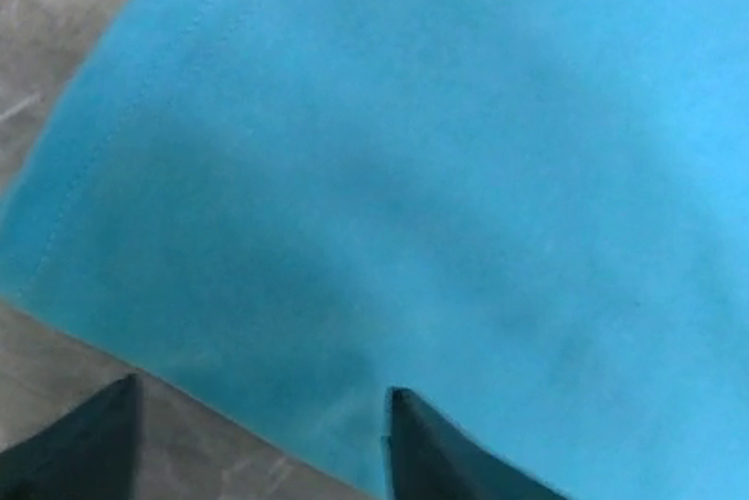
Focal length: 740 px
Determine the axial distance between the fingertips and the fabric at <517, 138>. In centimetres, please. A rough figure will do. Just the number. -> 5
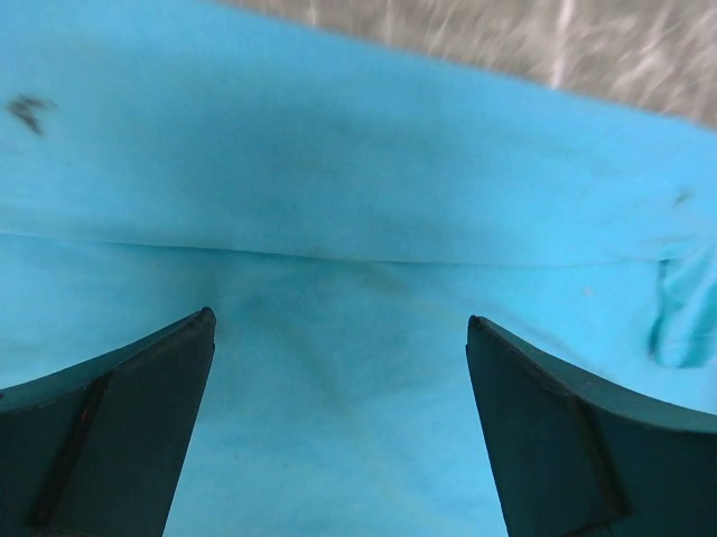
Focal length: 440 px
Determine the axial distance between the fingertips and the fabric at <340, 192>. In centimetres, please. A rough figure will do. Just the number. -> 7
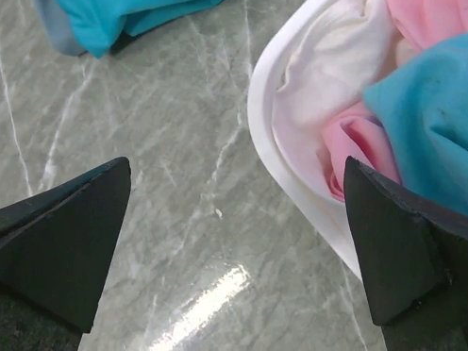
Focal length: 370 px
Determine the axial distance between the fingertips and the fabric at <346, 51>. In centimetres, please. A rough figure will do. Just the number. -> 12
